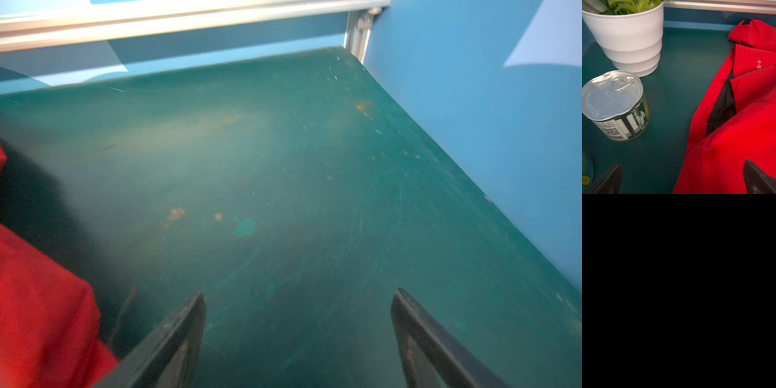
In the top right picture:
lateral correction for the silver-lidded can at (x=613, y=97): Left.
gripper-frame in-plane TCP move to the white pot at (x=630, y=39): Left: 0.070 m, up: 0.077 m.
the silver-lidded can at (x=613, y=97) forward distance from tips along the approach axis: 0.069 m.
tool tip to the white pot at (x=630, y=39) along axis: 0.129 m.
